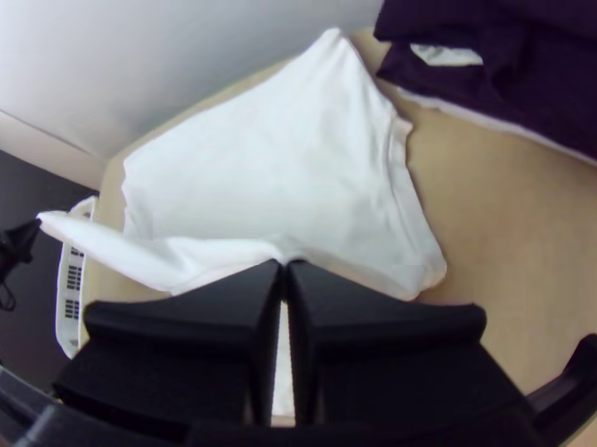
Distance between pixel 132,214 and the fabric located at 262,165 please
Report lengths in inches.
~14.4 inches

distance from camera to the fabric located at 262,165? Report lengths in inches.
About 14.7 inches from the camera.

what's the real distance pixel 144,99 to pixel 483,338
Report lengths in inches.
They're about 34.8 inches apart.

